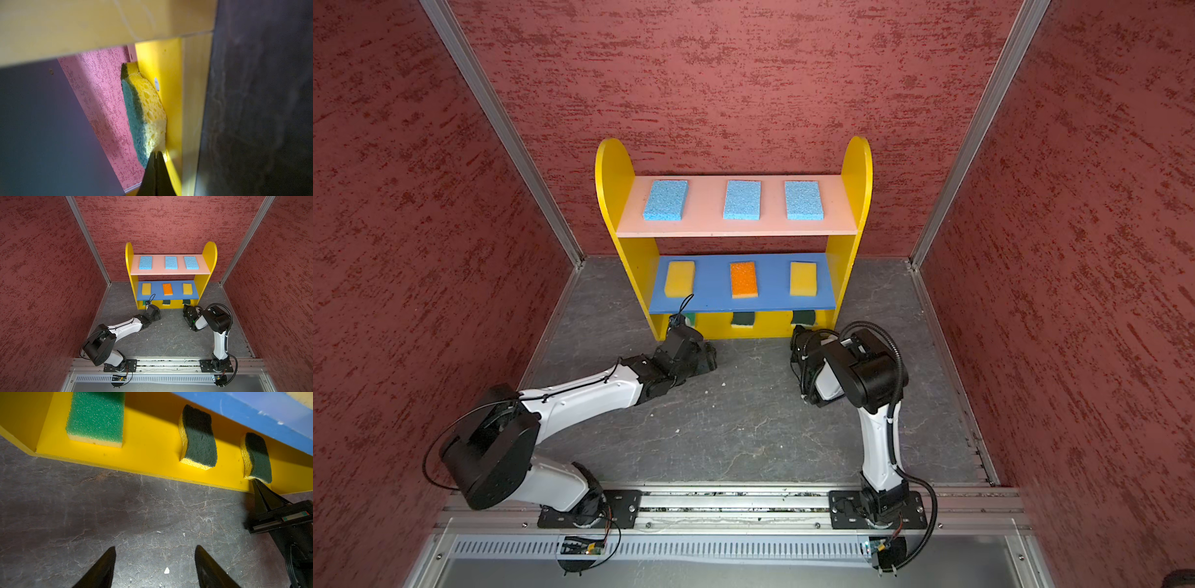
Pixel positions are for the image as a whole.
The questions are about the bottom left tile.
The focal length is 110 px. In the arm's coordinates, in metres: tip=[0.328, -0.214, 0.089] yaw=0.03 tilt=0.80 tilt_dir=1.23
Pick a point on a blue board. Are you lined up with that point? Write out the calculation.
Blue board: pixel (253, 412)
Spot straight below the gripper: (137, 538)
Offset right in the image ≈ 0.047 m
Offset up in the image ≈ 0.091 m
Image right, in the arm's axes = (cos(yaw), sin(yaw)) = (cos(0.03), sin(0.03)) = (1.000, 0.030)
Image up, in the arm's axes = (-sin(yaw), cos(yaw)) = (-0.030, 1.000)
Move = offset right × image right + offset up × image up = 0.047 × (1.000, 0.030) + 0.091 × (-0.030, 1.000) = (0.044, 0.092) m
New position = tip + move = (0.328, -0.214) + (0.044, 0.092) = (0.372, -0.122) m
Distance to move = √(0.044² + 0.092²) = 0.102 m
Lined up (within 0.02 m)? 0.102 ≥ 0.02, so no
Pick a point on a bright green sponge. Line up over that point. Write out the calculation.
Bright green sponge: pixel (96, 417)
Spot straight below the gripper: (137, 538)
Offset right in the image ≈ -0.068 m
Offset up in the image ≈ 0.151 m
Image right, in the arm's axes = (cos(yaw), sin(yaw)) = (cos(0.03), sin(0.03)) = (1.000, 0.030)
Image up, in the arm's axes = (-sin(yaw), cos(yaw)) = (-0.030, 1.000)
Move = offset right × image right + offset up × image up = -0.068 × (1.000, 0.030) + 0.151 × (-0.030, 1.000) = (-0.073, 0.149) m
New position = tip + move = (0.328, -0.214) + (-0.073, 0.149) = (0.255, -0.065) m
Distance to move = √((-0.073)² + 0.149²) = 0.166 m
Lined up already (within 0.02 m)? 0.166 ≥ 0.02, so no
